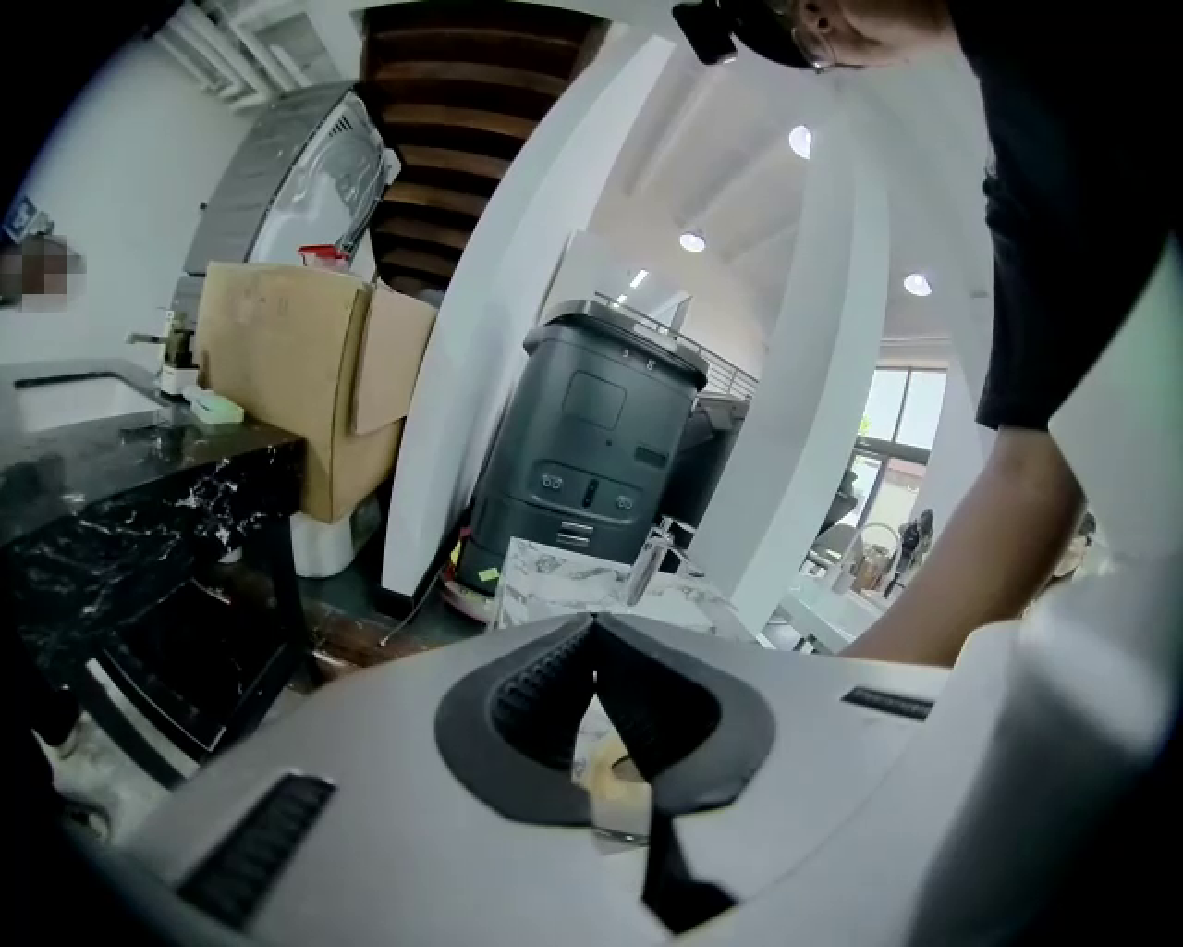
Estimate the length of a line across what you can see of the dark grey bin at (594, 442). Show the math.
Actual size ≈ 54.5 cm
Opposite edges: (495, 435), (663, 490)
Size in the image = √((663 - 495)² + (490 - 435)²) = 177 px
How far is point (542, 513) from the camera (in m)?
0.782
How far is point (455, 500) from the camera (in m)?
1.038
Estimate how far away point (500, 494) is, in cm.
78.0
